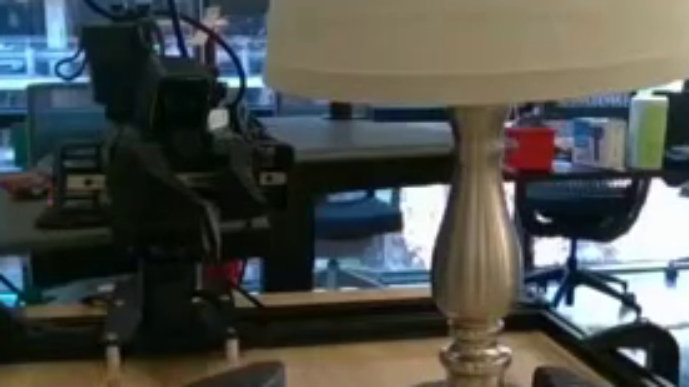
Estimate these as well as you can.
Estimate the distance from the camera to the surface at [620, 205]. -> 3095 mm
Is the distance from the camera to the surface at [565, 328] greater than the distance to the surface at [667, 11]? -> Yes
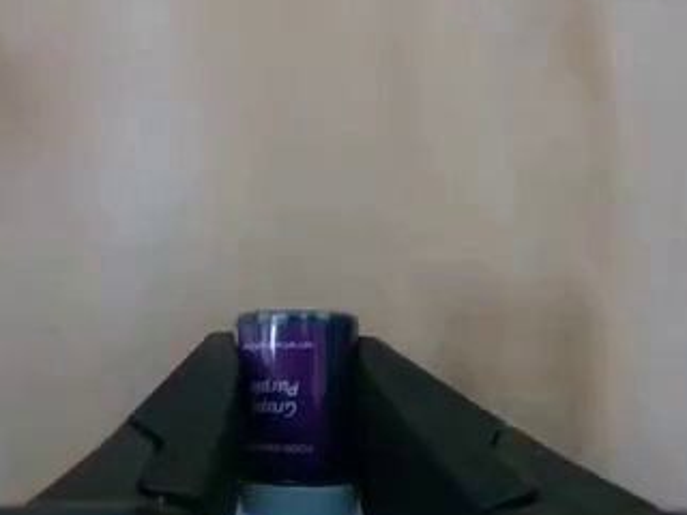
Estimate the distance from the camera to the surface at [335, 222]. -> 122 mm
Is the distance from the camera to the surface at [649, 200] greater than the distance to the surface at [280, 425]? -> Yes
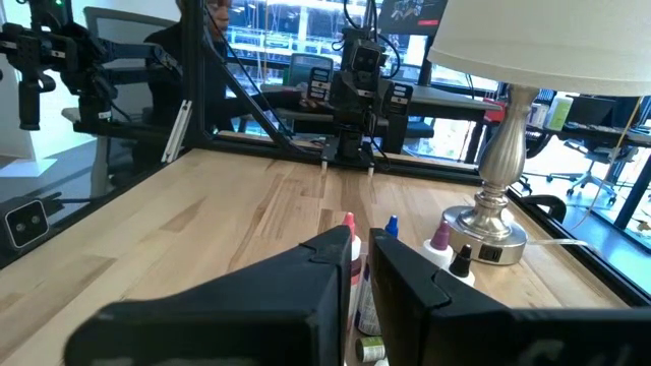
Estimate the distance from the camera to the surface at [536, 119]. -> 2480 mm
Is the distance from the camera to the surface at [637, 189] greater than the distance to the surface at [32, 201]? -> Yes
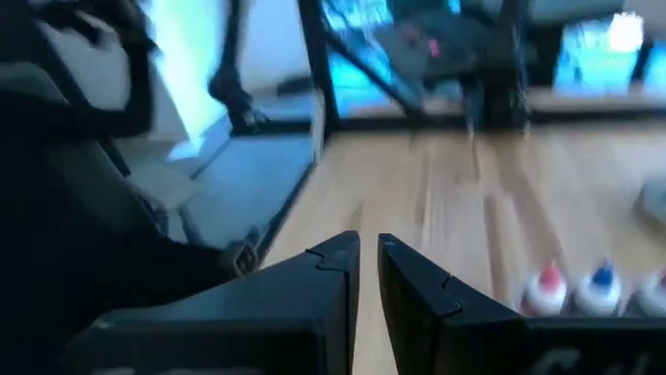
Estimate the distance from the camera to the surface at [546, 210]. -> 485 mm
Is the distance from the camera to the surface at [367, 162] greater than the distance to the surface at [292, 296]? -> Yes
